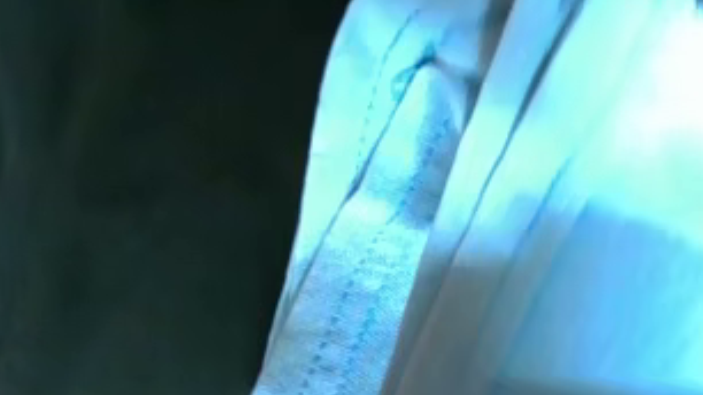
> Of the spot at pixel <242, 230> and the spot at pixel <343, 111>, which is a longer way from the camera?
spot at pixel <242, 230>
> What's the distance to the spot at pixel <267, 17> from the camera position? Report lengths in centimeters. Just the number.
14.4
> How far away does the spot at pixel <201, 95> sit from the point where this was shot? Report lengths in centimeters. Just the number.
15.3
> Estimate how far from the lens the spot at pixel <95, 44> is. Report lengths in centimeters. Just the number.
15.4
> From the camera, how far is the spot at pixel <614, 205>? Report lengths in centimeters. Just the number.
13.1
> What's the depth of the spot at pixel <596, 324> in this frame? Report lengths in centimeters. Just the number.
13.5
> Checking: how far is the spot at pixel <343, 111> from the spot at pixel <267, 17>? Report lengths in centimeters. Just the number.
2.2
